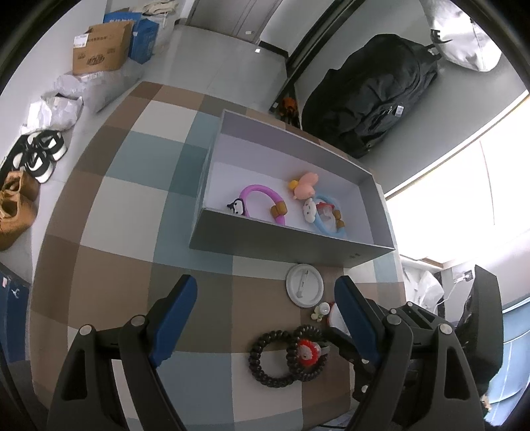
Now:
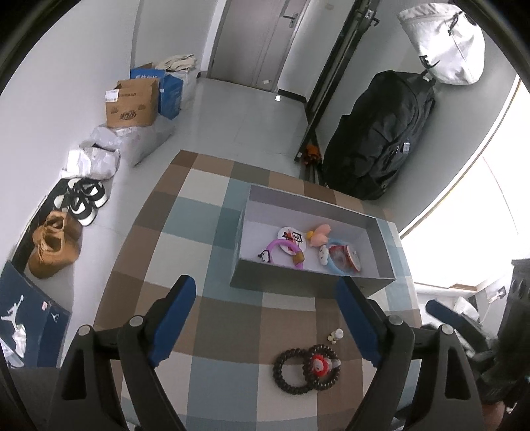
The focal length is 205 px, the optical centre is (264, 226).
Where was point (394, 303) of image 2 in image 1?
[380, 273]
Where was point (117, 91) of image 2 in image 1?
[86, 36]
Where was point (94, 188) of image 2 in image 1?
[53, 140]
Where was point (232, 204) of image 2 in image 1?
[197, 141]
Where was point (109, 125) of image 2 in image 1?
[75, 72]
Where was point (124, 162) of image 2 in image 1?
[86, 110]
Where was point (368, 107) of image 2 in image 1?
[362, 64]
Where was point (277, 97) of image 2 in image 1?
[258, 49]
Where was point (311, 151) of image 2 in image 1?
[288, 103]
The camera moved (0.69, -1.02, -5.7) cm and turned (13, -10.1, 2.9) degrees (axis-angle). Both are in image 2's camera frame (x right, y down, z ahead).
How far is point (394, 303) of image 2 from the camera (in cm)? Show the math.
Same point in image 1: (380, 273)
Lens distortion: too large to triangulate
Depth by eye ≈ 25.1 cm
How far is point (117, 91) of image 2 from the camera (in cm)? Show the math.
Same point in image 1: (86, 36)
Lens distortion: too large to triangulate
Depth by eye ≈ 60.9 cm
